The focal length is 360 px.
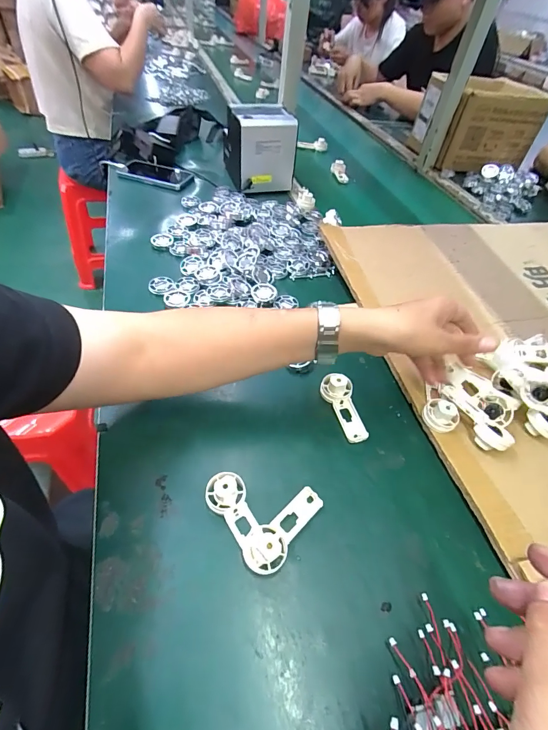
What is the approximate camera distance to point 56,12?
3.228 ft

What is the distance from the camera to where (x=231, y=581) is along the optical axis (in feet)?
1.071

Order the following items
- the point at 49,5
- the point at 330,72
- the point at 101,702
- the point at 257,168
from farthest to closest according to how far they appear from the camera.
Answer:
the point at 330,72
the point at 49,5
the point at 257,168
the point at 101,702

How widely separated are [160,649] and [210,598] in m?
0.050

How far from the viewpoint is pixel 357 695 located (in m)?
0.280

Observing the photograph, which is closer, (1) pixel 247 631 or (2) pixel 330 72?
(1) pixel 247 631

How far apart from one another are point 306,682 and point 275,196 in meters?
0.817

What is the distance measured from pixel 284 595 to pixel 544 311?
60.7 cm

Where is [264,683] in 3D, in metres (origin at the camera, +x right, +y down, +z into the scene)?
(-0.008, 0.246, 0.281)

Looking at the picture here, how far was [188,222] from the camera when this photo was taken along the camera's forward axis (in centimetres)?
71.8

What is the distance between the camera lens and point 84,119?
1.182 m

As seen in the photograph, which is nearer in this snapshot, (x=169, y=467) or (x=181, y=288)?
(x=169, y=467)

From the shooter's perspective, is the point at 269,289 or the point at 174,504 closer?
the point at 174,504

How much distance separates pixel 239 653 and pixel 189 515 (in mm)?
121

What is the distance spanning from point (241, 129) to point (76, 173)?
0.918 m

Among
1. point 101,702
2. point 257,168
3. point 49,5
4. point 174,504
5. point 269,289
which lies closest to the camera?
point 101,702

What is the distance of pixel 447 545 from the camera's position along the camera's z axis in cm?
35.7

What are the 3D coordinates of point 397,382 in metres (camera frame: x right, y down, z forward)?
(0.166, 0.024, 0.488)

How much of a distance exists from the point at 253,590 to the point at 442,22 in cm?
205.4

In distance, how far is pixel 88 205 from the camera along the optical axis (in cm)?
158.2

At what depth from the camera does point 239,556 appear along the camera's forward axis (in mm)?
338

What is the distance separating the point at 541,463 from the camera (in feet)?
1.373

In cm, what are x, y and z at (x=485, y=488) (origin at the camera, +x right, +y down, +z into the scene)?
(22.6, 13.2, 38.8)
